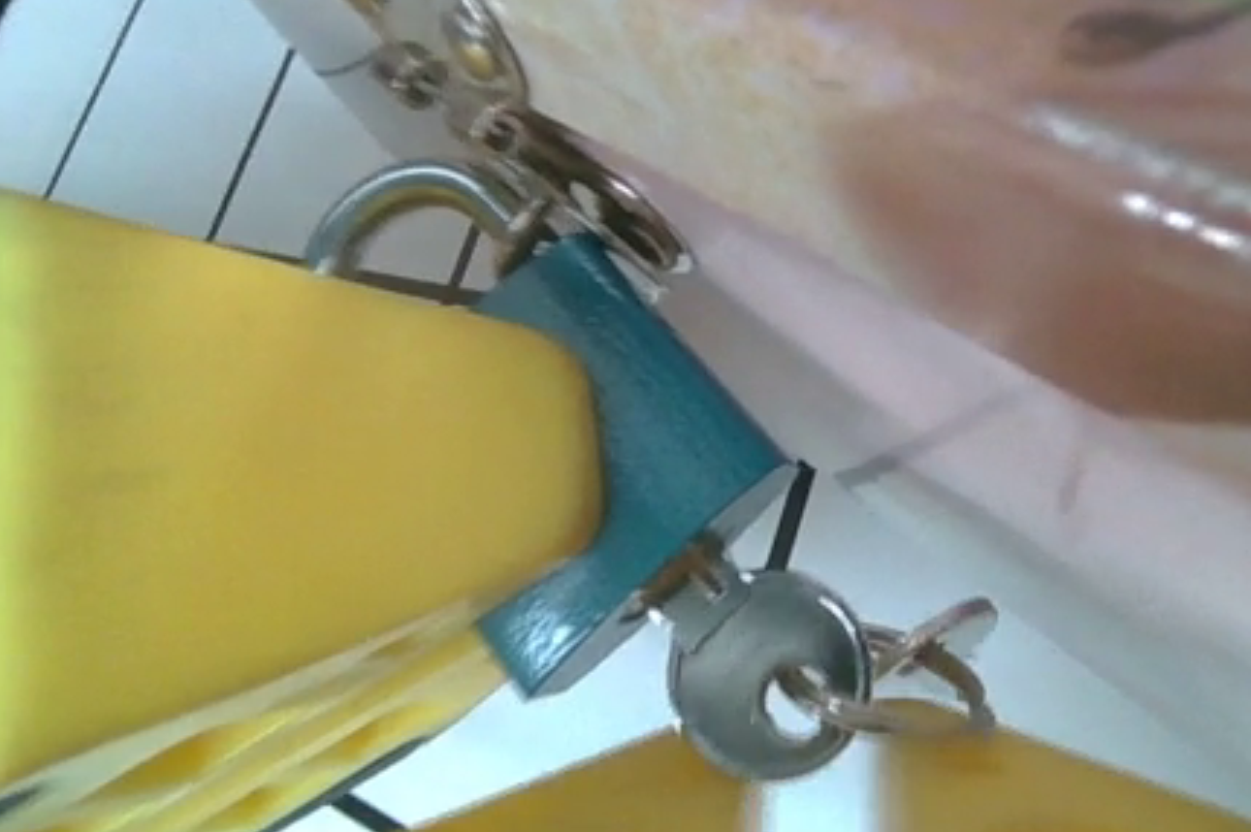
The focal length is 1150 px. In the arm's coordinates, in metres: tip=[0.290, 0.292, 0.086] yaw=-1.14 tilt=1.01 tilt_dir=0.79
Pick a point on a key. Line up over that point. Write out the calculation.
Key: pixel (754, 626)
Going straight down, the gripper lands at: (821, 764)
Error right in the image: about 0.002 m
Error up in the image: about 0.008 m
Image right, in the arm's axes = (cos(yaw), sin(yaw)) = (cos(-1.14), sin(-1.14)) = (0.418, -0.909)
Image up, in the arm's axes = (-sin(yaw), cos(yaw)) = (0.909, 0.418)
Move = error right * image right + error up * image up = 0.002 * (0.418, -0.909) + 0.008 * (0.909, 0.418) = (0.008, 0.002) m
Goal = tip + move = (0.290, 0.292) + (0.008, 0.002) = (0.298, 0.294) m
Distance to move = sqrt(0.008^2 + 0.002^2) = 0.008 m
Lined up before moving (within 0.02 m)? 0.008 < 0.02, so yes
